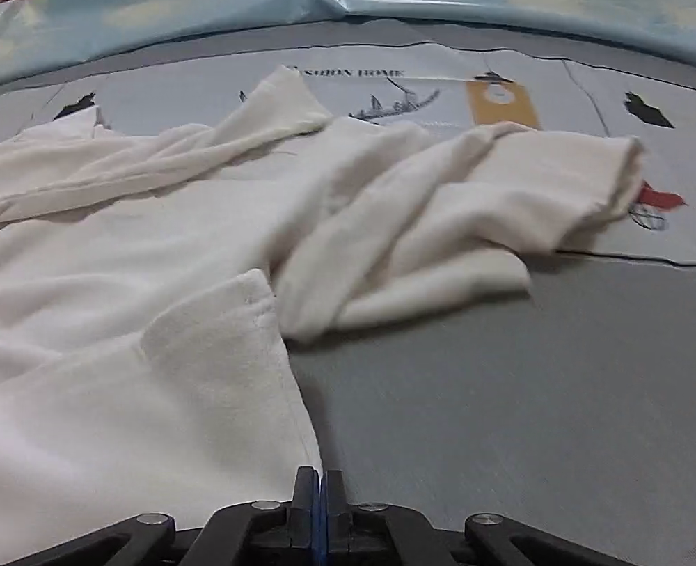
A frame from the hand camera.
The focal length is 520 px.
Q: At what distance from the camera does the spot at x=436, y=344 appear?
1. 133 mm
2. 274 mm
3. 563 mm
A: 2. 274 mm
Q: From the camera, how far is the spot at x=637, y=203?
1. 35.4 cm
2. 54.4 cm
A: 1. 35.4 cm
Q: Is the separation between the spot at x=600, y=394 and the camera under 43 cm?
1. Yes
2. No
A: 1. Yes
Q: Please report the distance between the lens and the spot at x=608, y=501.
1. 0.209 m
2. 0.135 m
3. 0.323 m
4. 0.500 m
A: 1. 0.209 m
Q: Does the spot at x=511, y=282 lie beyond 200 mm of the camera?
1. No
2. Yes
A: 2. Yes
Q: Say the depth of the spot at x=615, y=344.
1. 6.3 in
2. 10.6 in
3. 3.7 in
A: 2. 10.6 in
